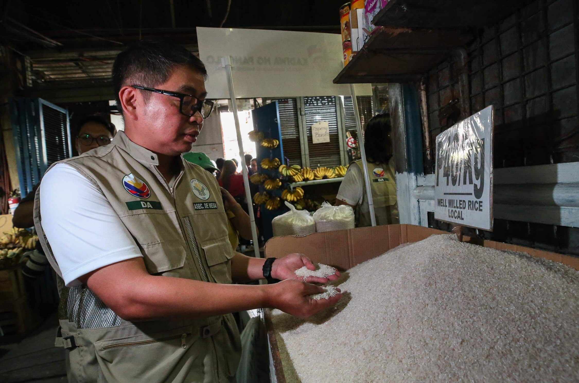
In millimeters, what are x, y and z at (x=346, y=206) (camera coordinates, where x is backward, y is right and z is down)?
(-1889, 338, 89)

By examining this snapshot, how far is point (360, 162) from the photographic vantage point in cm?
245

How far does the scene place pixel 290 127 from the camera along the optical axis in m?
4.68

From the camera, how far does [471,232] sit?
4.28ft

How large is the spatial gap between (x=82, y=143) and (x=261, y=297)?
1.92 meters

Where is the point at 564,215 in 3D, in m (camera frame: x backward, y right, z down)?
(-0.85, 0.73, 0.07)

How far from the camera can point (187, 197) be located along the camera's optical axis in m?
1.01

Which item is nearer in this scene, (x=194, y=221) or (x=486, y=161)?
(x=486, y=161)

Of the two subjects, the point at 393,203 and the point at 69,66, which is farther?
the point at 69,66

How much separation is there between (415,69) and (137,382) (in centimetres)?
157

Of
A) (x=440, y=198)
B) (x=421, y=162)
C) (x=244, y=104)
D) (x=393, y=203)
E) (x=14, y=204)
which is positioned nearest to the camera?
(x=440, y=198)

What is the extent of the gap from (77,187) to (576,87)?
125 cm

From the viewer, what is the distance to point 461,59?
3.93ft

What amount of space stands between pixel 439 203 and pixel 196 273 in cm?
82

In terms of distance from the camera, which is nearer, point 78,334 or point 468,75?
point 78,334

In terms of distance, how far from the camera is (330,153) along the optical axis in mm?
4863

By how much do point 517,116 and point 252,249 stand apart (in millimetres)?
4494

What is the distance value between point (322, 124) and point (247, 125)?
14.5ft

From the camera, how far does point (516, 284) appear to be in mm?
696

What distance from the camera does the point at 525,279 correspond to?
27.8 inches

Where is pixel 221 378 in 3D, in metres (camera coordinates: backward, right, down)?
(-0.92, -0.20, 0.55)

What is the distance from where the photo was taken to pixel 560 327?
1.92 feet

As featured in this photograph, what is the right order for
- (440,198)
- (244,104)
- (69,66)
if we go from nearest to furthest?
(440,198) < (69,66) < (244,104)
